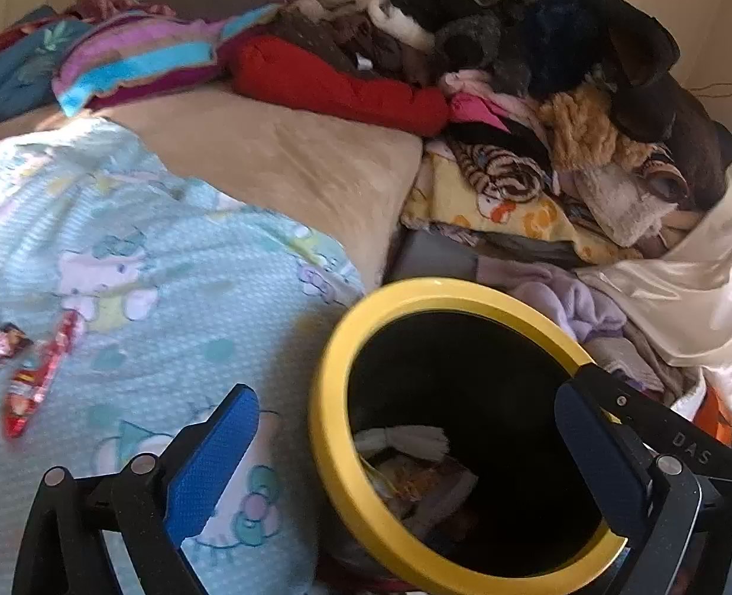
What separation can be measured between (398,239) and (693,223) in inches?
30.87

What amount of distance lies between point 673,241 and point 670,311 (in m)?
0.208

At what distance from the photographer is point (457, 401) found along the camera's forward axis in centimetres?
38.3

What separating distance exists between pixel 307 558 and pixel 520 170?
804mm

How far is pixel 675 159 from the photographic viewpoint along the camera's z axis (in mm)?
601

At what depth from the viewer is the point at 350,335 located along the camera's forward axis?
0.787ft

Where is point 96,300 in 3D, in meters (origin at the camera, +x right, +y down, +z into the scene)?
(-0.205, 0.003, 0.219)

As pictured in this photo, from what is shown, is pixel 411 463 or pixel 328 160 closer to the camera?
pixel 411 463

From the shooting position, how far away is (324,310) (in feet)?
1.000

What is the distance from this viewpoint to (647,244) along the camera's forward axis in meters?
0.689

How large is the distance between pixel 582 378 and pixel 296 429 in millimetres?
179

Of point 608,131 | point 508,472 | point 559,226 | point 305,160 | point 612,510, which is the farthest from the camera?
point 559,226

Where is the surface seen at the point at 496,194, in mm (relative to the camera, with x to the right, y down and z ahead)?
(293, -235, 766)

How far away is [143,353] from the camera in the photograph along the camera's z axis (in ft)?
0.681

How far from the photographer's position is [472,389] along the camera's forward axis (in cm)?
37.1

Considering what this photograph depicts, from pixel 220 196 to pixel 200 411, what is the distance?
240 millimetres

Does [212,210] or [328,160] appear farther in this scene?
[328,160]

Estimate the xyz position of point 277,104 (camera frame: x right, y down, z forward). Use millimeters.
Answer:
(-197, -403, 678)

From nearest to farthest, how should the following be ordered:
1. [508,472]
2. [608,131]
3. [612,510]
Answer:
[612,510]
[508,472]
[608,131]

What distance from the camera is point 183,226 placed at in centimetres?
28.3

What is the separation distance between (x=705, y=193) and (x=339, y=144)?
896mm

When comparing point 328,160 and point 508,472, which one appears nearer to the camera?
point 508,472

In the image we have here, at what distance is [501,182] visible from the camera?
0.744 meters
